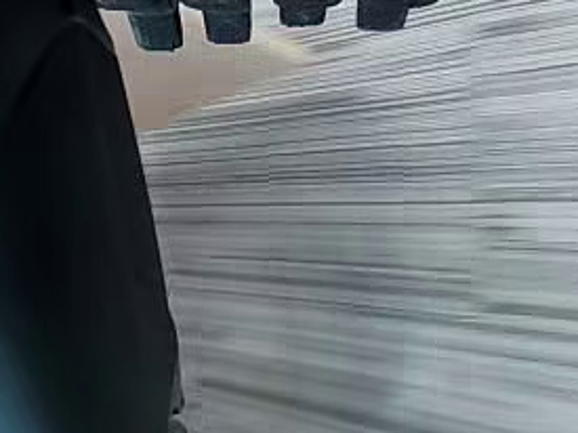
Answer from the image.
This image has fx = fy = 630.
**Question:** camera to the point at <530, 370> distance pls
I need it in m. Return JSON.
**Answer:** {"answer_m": 0.625}

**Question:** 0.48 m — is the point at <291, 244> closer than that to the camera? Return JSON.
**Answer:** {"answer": false}

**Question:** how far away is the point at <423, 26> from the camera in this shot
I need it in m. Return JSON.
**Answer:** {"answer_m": 0.719}

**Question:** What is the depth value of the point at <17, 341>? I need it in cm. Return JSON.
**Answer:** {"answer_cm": 5.4}

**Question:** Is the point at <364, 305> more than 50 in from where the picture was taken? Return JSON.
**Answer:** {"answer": false}

